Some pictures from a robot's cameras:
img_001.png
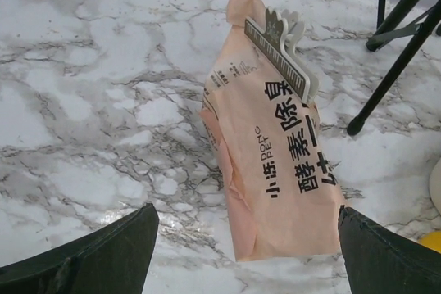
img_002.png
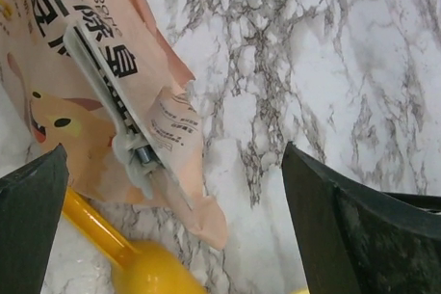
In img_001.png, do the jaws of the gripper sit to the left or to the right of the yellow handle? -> left
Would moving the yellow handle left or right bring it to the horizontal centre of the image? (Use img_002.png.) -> right
